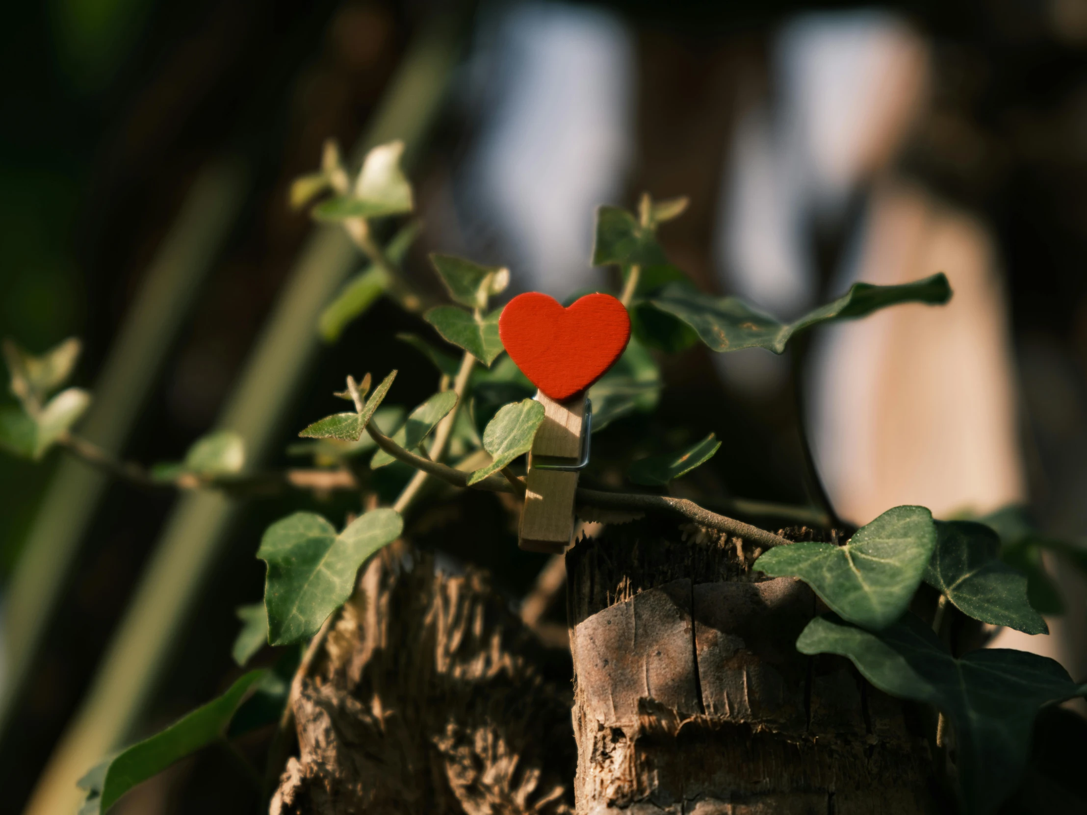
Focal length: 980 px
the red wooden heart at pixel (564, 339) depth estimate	134 mm
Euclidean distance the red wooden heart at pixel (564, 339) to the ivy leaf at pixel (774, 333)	35 mm
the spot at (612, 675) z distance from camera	126 mm
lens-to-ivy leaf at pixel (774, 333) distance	148 mm
